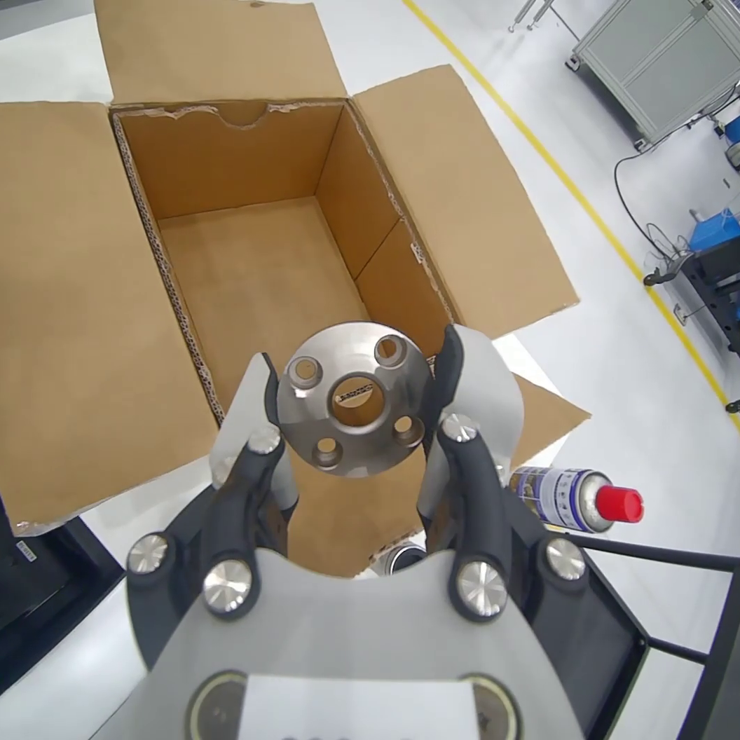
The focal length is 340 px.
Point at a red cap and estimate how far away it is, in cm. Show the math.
Location: (620, 504)
Edge pixels: (595, 501), (643, 506)
Apparent span = sqrt((643 - 595)^2 + (506 - 501)^2) = 48 px
Physical span: about 4.4 cm
Distance from the camera = focal length * physical span / apparent span = 340 * 4.4 / 48 = 31.2 cm
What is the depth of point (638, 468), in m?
1.531
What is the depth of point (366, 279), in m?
0.445
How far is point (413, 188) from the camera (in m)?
0.340
